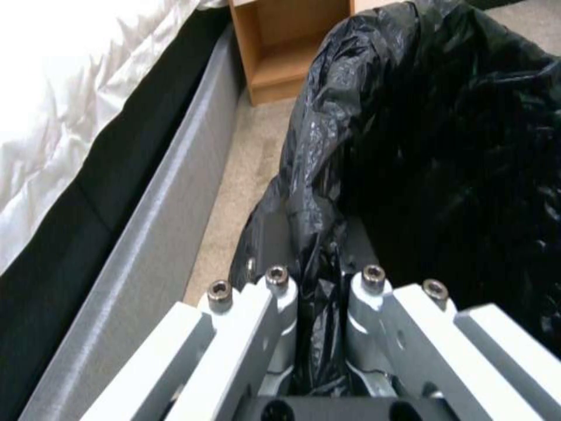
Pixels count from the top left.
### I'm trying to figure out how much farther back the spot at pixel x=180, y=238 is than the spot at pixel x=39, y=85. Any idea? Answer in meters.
0.285 m

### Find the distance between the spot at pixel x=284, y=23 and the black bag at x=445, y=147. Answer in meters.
1.178 m

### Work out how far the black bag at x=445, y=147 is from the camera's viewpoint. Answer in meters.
0.180 m

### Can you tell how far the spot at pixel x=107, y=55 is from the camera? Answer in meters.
0.461 m

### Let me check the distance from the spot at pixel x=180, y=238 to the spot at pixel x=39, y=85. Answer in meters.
0.335 m

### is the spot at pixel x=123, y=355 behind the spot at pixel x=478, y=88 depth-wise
yes

